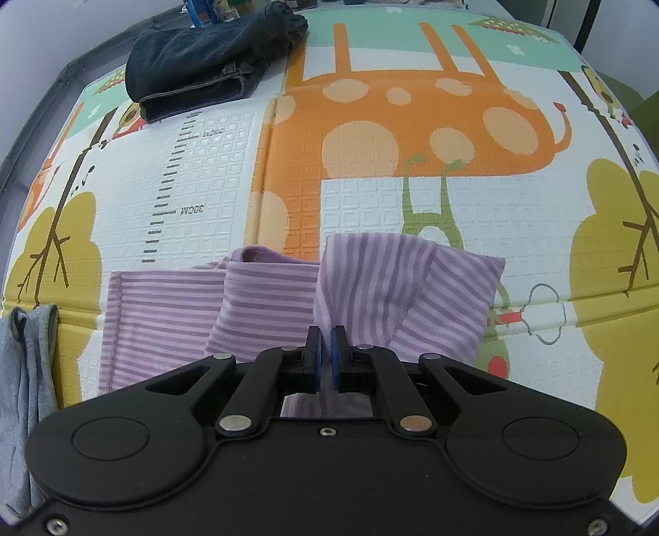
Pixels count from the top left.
camera range gap the colourful mat located at (412,123) over the point at (263,322): 12.6 cm.
camera range gap the point at (524,323) over the point at (385,288): 6.9 cm.
camera range gap the point at (448,45) over the dark blue folded garment located at (214,57): 5.0 cm.
camera range gap the point at (139,226) over the point at (494,205): 4.2 cm.
the colourful mat located at (412,123) → the dark blue folded garment located at (214,57) length: 26.8 cm.
